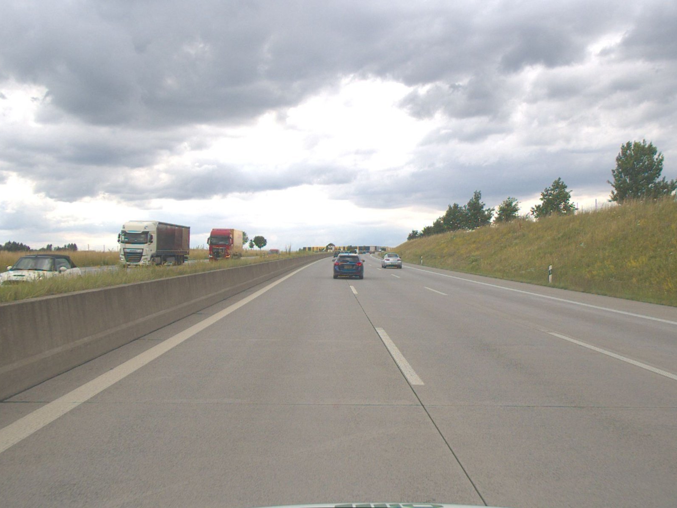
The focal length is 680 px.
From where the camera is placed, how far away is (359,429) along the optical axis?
5980mm

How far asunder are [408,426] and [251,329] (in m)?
7.81

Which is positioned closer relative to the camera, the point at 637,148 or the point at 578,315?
the point at 578,315

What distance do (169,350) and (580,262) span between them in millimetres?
37887

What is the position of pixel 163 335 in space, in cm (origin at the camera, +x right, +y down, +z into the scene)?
(-314, 141, 1240)

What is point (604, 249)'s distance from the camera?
44.1m

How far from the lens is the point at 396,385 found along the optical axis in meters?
8.00

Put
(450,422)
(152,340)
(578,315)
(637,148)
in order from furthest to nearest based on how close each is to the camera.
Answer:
(637,148)
(578,315)
(152,340)
(450,422)

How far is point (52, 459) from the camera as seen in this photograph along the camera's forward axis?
5.08 metres

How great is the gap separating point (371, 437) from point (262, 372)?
10.7 feet

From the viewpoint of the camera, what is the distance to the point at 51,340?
838 cm

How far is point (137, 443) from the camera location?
5498 mm

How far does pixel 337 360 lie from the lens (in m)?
9.83

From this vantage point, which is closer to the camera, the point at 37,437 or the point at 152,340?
the point at 37,437

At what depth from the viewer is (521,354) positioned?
34.5ft

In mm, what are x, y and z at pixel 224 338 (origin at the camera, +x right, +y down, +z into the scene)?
(-1986, 1413, 12015)

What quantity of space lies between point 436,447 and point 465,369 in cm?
392

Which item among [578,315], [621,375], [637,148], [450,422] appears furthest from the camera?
[637,148]

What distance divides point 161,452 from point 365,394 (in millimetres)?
2771

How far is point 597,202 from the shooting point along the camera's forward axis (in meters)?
61.3

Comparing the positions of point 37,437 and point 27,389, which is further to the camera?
point 27,389

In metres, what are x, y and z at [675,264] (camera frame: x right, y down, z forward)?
(15.89, 0.48, 31.90)

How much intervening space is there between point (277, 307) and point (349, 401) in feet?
39.0
